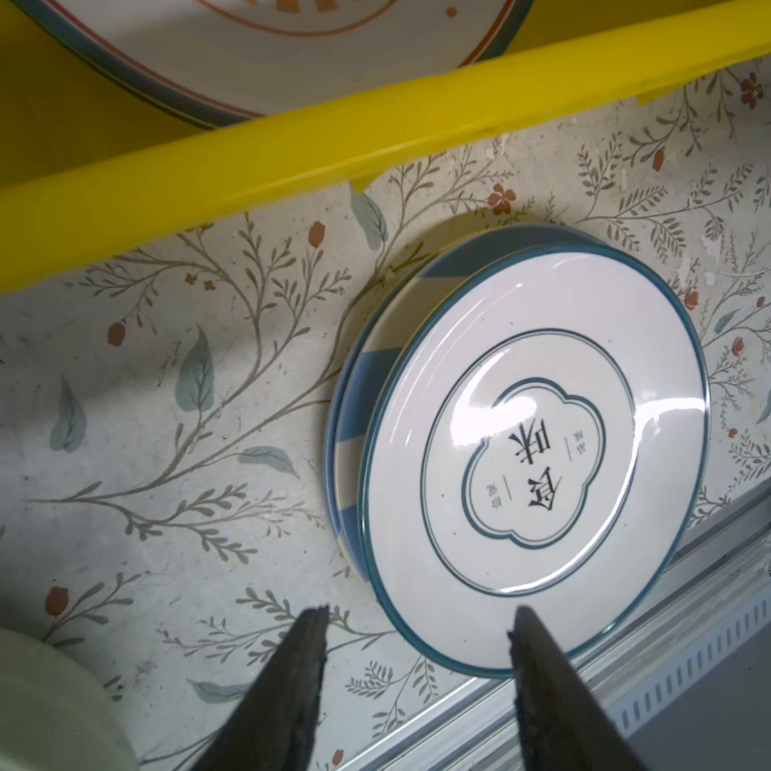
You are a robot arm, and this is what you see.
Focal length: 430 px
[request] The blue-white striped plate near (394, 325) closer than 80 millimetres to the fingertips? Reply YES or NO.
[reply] NO
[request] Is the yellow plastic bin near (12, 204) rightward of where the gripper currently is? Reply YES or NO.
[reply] NO
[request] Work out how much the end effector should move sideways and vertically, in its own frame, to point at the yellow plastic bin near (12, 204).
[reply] left 0.064 metres and up 0.081 metres
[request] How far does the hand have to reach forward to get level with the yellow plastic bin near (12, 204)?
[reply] 0.014 metres
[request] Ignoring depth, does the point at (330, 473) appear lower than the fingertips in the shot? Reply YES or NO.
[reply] NO
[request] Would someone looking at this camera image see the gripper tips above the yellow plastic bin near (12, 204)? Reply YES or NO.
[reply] NO
